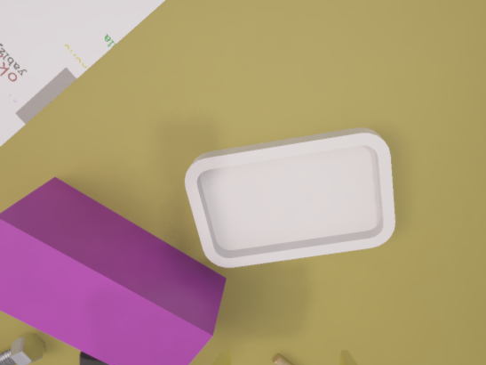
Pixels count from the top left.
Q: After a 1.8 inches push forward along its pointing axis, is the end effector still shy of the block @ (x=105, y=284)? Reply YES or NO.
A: YES.
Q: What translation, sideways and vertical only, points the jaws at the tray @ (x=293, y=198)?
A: Right by 0.1 inches, up by 0.7 inches.
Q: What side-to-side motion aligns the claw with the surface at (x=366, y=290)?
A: Right by 2.1 inches.
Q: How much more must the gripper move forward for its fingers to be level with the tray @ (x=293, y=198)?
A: 4.7 inches.
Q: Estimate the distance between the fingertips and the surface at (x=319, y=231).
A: 4.9 inches.
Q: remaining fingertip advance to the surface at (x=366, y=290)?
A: 5.1 inches.
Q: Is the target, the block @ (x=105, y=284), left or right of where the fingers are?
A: Left.
